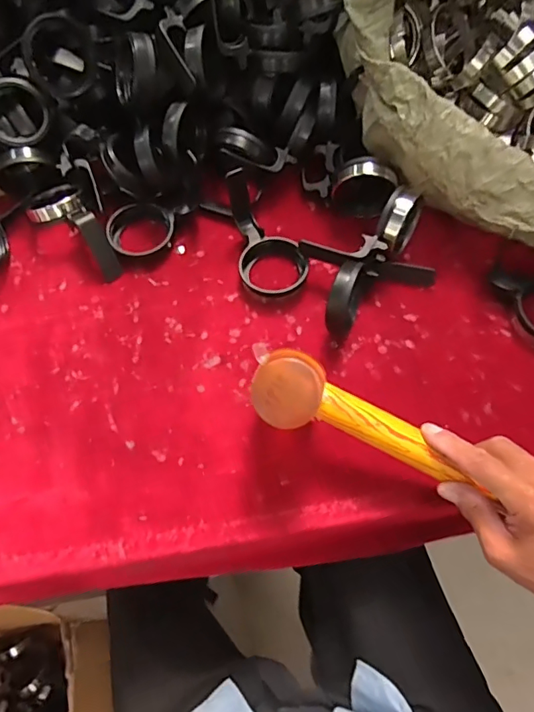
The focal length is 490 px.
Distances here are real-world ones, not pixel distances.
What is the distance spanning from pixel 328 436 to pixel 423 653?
0.757ft

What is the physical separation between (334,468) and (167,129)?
1.251 feet

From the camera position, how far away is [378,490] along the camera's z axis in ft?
1.417

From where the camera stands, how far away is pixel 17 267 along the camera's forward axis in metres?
0.548

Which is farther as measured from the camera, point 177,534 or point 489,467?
point 177,534

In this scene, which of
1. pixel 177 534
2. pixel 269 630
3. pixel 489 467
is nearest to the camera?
pixel 489 467

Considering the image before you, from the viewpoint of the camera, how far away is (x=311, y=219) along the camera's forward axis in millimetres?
565

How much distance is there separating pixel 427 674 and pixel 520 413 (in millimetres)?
260

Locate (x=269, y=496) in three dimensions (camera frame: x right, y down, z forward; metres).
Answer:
(0.003, 0.124, 0.435)

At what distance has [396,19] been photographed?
46.0 centimetres

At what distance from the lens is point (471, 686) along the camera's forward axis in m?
0.477

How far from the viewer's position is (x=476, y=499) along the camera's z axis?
37.1cm

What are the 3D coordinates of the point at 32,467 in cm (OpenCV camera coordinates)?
(-21.5, 10.2, 45.2)

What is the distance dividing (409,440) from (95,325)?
333mm

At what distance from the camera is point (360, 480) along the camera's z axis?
43.6 cm

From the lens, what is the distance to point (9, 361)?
19.64 inches

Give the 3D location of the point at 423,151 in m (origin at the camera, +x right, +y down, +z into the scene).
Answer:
(0.152, -0.199, 0.479)

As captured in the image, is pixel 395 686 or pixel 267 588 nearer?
pixel 395 686

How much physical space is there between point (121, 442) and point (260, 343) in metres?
0.164

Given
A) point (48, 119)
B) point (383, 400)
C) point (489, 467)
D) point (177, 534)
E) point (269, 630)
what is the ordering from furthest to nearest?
point (269, 630)
point (48, 119)
point (383, 400)
point (177, 534)
point (489, 467)

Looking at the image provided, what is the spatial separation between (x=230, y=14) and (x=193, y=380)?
0.384m

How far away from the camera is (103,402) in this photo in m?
0.477

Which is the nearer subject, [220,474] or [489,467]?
[489,467]
